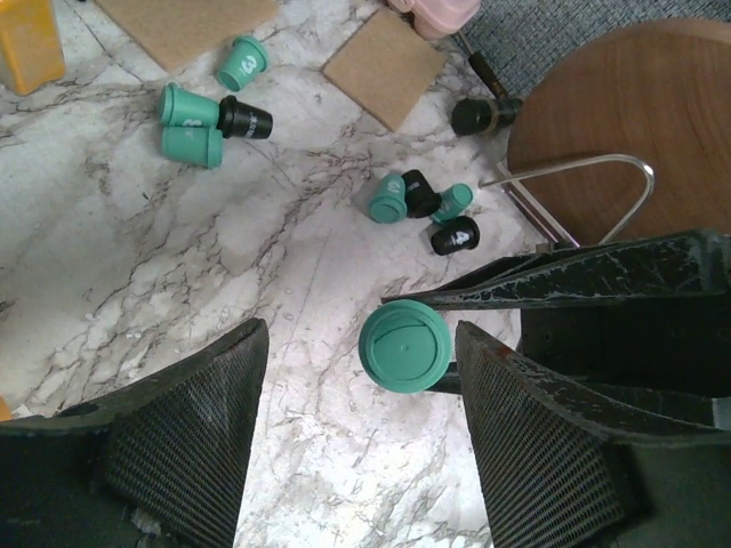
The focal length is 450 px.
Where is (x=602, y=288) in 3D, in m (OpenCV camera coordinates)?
(0.087, 0.005, 0.163)

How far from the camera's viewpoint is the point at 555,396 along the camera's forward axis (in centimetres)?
8.3

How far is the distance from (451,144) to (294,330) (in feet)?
0.973

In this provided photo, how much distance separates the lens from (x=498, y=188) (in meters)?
0.531

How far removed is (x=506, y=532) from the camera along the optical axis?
9.3cm

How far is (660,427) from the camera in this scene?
6.4cm

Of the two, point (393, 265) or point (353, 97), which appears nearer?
point (393, 265)

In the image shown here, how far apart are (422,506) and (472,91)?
479 millimetres

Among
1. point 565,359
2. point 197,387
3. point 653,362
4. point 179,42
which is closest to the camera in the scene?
point 197,387

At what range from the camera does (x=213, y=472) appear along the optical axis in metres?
0.099

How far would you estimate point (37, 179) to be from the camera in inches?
12.55

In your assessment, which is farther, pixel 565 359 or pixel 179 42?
pixel 179 42

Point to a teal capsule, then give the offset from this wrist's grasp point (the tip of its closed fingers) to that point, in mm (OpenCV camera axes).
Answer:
[406,346], offset (22, 10, 24)

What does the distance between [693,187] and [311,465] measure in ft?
1.344

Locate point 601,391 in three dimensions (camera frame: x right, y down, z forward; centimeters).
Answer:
(8.8, 4.3, 16.5)

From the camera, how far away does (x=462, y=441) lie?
0.404 meters

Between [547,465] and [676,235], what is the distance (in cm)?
11.6

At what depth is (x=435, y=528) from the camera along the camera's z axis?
1.207ft
